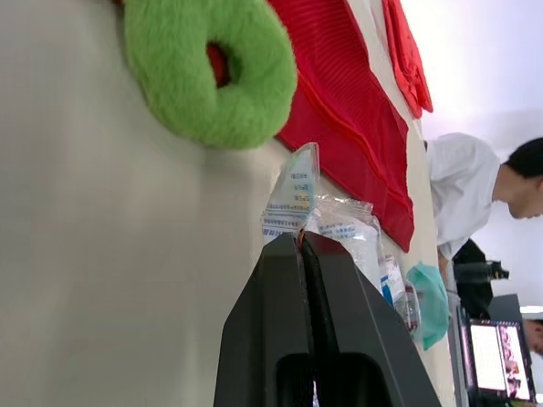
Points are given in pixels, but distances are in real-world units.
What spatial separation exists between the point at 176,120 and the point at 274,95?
0.037 m

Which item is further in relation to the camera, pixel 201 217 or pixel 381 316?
pixel 201 217

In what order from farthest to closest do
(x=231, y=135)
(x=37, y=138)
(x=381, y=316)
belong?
1. (x=231, y=135)
2. (x=37, y=138)
3. (x=381, y=316)

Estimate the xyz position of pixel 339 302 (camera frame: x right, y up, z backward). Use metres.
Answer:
(0.012, -0.018, -0.065)

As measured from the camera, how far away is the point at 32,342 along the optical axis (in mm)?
81

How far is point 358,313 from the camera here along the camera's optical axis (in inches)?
2.49

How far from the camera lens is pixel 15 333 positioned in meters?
0.079

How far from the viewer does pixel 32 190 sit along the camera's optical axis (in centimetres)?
8.6

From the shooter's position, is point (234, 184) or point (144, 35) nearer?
point (144, 35)

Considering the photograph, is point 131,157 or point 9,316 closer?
point 9,316

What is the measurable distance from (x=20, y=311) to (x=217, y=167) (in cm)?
8.5

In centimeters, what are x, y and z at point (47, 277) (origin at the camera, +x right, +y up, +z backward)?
(-5.5, -1.8, -8.6)

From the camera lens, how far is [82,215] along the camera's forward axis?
95mm

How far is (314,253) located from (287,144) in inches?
4.56

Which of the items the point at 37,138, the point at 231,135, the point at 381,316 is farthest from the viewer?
the point at 231,135

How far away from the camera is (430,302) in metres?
0.365

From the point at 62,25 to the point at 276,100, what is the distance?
0.230 ft

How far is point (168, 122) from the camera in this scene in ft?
0.390

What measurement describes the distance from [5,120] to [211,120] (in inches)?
2.23

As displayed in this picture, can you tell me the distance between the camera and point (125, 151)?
0.360 ft

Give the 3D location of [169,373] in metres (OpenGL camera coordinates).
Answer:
(-0.031, -0.052, -0.107)

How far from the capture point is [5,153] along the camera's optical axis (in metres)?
0.083

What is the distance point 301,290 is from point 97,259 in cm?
6.0
